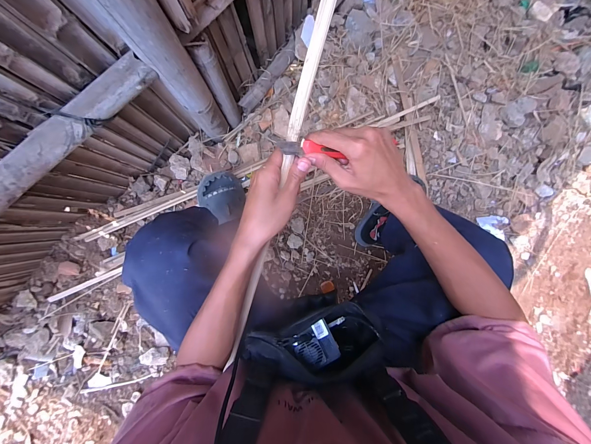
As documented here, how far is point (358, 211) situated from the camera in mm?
945

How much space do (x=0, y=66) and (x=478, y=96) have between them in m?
1.174

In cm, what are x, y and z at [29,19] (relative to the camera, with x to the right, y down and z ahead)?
(-34.9, -26.6, 35.8)

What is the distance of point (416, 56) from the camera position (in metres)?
0.912

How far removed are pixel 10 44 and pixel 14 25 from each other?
2.5 cm

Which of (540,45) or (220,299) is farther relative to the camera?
(540,45)

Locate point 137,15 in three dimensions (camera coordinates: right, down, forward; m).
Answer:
(-0.222, -0.290, 0.382)

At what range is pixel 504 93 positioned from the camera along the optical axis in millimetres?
925

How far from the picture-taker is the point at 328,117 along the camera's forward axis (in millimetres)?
863

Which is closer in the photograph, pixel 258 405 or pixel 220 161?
pixel 258 405

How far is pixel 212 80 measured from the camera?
2.052 feet

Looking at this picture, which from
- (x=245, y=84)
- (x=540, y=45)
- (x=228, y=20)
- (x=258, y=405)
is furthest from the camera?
(x=540, y=45)

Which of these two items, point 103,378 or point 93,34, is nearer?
point 93,34

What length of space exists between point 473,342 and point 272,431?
0.277 metres

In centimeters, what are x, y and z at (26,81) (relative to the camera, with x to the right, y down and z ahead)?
(-40.2, -21.0, 40.6)

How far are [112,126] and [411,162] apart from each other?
0.871m

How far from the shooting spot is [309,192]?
902 millimetres

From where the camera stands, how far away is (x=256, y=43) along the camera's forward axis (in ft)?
2.427

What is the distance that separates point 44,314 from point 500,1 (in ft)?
5.693

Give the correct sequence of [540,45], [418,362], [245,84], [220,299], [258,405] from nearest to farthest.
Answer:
[258,405] → [220,299] → [418,362] → [245,84] → [540,45]

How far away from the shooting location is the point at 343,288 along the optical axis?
37.44 inches

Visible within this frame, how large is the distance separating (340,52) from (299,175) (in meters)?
0.715

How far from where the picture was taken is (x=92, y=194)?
0.717 meters
